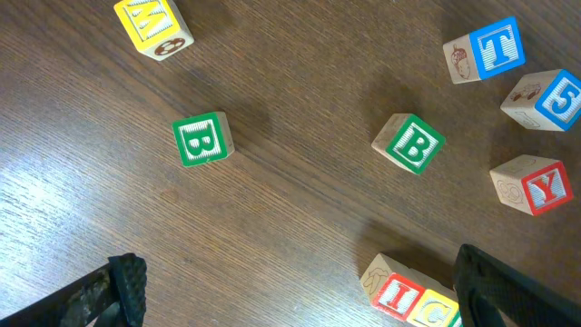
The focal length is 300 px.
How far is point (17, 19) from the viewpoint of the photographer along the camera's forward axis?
203mm

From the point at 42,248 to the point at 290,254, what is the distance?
195mm

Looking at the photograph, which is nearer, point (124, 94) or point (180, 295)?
point (124, 94)

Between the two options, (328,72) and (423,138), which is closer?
(423,138)

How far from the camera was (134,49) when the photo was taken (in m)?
0.208

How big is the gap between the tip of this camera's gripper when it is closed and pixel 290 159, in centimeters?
13.3

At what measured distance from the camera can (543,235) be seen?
23.9cm

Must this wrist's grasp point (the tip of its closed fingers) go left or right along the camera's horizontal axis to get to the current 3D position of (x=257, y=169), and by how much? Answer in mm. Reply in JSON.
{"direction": "left", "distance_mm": 24}

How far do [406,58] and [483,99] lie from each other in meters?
0.067

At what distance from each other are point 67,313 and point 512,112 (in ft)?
0.873

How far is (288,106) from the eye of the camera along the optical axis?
0.711 ft

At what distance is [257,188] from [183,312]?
122mm

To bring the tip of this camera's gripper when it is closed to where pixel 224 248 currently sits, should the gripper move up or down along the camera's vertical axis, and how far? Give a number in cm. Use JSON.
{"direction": "down", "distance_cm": 3.3}

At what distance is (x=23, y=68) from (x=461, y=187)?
336 millimetres

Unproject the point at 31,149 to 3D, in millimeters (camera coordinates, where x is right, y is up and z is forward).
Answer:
(-192, 11, 216)

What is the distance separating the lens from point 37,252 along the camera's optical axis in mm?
229

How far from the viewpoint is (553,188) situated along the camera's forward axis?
7.86 inches

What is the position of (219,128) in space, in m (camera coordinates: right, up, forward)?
(-0.045, 0.023, 0.187)

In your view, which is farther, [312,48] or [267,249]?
[267,249]

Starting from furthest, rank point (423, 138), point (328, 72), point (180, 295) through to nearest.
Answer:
point (180, 295)
point (328, 72)
point (423, 138)

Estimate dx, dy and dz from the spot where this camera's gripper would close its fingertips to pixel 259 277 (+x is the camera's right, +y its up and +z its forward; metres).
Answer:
(-0.024, -0.058, 0.142)

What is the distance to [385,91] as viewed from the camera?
0.712 feet

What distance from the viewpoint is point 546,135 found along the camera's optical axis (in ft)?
0.739

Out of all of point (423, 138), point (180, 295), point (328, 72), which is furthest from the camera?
point (180, 295)

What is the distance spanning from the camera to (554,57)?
0.216 meters

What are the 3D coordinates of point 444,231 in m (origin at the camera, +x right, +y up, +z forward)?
(0.124, -0.054, 0.235)

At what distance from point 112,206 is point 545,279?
0.357 meters
